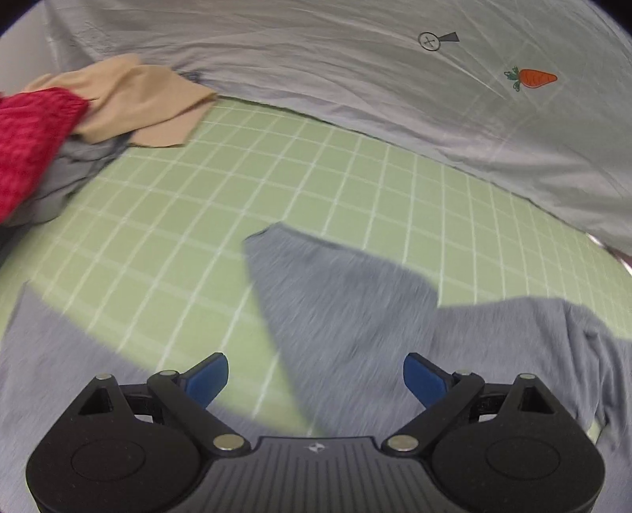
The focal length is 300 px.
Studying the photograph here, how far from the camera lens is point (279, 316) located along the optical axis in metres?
0.206

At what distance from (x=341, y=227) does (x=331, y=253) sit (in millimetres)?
34

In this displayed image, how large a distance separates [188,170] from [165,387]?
266 mm

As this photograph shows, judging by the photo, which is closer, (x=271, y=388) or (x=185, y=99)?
(x=271, y=388)

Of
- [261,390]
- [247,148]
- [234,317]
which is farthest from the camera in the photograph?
[247,148]

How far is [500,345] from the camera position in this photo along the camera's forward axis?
21.3 cm

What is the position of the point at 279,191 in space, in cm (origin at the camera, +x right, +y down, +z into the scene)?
(-3.3, -9.0, 27.3)

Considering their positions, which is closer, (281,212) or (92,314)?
(92,314)

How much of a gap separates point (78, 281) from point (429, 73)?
450 mm

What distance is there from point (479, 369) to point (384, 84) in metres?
0.354

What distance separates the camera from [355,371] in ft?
0.607

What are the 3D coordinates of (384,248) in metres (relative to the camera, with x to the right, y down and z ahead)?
(0.064, -0.034, 0.254)

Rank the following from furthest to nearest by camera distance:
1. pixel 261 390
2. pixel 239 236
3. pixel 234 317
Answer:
pixel 239 236
pixel 234 317
pixel 261 390

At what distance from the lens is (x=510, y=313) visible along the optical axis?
9.06 inches

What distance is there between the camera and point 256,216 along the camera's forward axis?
0.835 ft

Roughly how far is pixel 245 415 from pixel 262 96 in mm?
403

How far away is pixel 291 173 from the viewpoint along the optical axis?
0.946 ft

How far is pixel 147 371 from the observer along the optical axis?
0.178 meters

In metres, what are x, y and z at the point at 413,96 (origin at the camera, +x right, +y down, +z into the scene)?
(0.133, -0.249, 0.313)

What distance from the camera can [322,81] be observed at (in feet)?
1.103

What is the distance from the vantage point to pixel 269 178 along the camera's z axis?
11.08 inches

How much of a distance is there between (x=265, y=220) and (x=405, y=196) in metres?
0.150

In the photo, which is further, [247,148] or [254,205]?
[247,148]
